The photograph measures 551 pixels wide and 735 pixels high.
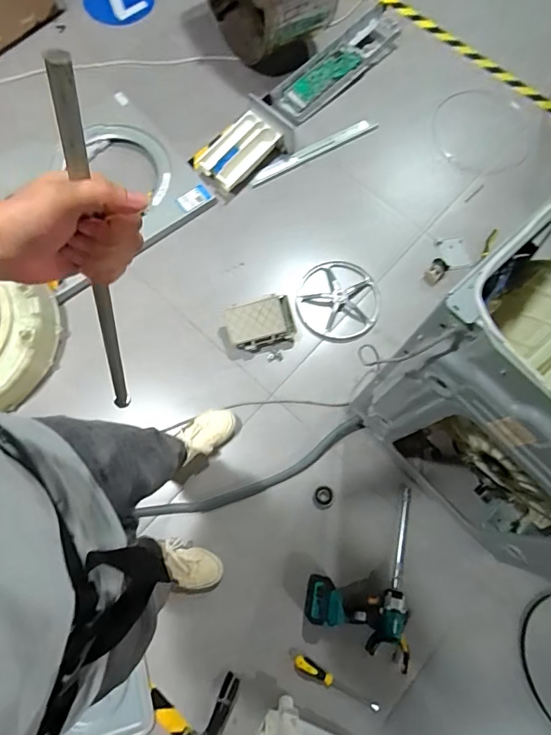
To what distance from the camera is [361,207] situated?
61.45 inches

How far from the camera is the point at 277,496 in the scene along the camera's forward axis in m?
1.290

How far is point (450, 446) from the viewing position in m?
1.304

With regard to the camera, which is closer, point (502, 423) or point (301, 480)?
point (502, 423)

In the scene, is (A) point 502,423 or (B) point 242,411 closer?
(A) point 502,423

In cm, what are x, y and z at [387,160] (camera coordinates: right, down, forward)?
(40.0, -73.8, 159.9)

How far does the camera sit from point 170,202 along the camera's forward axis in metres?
1.497

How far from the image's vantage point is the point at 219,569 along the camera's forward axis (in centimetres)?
120.3

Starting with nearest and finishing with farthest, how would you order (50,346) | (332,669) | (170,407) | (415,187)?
1. (332,669)
2. (50,346)
3. (170,407)
4. (415,187)

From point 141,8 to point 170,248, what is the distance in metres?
1.025

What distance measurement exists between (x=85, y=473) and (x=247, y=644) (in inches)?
35.69

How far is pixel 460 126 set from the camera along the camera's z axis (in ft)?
5.276

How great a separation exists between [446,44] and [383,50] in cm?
26.3

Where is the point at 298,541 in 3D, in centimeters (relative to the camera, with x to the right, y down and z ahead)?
(6.4, 49.0, 125.8)

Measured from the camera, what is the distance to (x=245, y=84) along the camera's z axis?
1597mm

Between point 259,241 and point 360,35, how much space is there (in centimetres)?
84.4

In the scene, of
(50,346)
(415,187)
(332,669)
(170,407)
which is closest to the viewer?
(332,669)

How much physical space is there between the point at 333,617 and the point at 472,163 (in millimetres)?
1524

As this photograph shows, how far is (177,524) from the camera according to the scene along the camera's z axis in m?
1.256

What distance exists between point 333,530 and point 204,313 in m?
0.773

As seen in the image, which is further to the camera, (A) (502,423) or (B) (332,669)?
(B) (332,669)

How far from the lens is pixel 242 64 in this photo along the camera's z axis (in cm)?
159.9

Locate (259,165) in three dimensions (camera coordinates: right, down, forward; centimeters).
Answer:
(-5.7, -69.2, 153.6)
